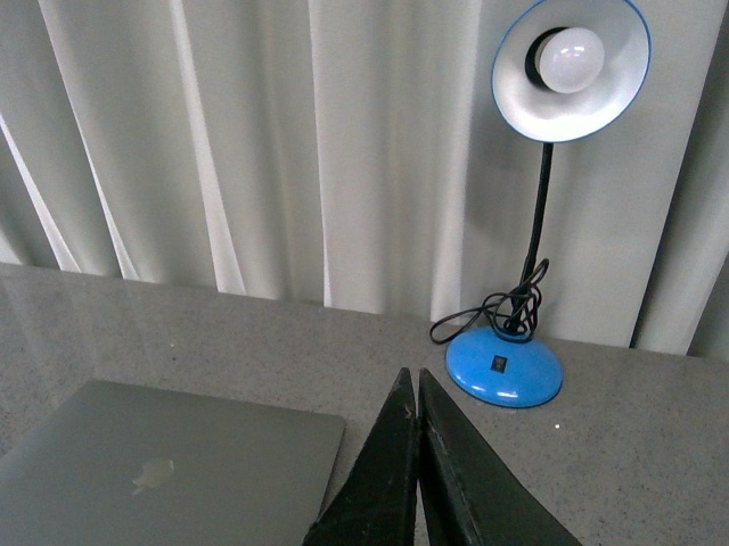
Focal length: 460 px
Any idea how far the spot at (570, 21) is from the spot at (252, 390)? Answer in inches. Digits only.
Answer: 18.8
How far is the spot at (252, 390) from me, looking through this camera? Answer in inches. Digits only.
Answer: 20.7
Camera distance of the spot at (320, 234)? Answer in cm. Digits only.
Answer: 65.5
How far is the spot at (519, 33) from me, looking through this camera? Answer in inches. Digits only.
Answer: 14.4
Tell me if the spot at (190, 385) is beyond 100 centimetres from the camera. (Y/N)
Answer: N
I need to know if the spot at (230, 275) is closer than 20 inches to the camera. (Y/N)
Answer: N
